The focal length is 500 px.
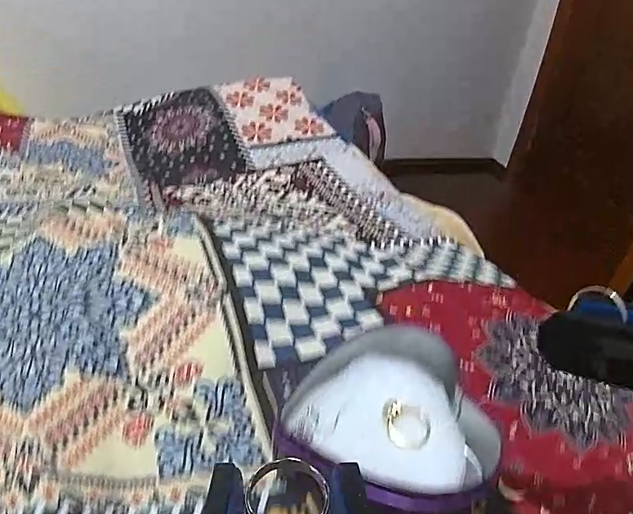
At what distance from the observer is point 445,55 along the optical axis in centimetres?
174.2

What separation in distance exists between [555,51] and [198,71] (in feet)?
4.634

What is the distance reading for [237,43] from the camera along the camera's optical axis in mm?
1351

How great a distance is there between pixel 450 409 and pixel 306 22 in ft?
4.683

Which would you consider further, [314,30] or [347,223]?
[314,30]

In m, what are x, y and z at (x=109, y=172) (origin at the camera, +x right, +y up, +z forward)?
(-0.248, 0.110, 0.570)

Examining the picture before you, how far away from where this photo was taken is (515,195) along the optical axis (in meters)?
2.106

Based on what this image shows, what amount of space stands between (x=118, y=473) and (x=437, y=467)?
0.141m

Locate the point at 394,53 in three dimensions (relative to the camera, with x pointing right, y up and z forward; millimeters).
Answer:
(272, 714, 1633)

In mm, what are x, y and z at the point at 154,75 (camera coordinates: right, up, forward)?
(-434, 520, 1287)

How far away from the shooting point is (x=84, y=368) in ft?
0.739

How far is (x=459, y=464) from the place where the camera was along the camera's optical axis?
0.200 meters

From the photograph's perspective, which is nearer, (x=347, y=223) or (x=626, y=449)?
(x=626, y=449)

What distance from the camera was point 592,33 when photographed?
5.271 feet

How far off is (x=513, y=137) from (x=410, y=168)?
0.537 metres

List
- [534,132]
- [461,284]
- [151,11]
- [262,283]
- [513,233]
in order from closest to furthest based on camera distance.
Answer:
[262,283], [461,284], [151,11], [513,233], [534,132]

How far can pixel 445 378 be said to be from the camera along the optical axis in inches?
9.41

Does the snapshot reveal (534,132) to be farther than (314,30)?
Yes

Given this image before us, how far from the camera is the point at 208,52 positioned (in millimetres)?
1328

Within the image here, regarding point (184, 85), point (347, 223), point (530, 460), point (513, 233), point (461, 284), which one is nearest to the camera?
point (530, 460)

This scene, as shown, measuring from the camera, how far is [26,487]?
163 millimetres

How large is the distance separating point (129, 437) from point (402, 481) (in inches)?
4.88

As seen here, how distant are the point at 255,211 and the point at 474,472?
0.374 metres
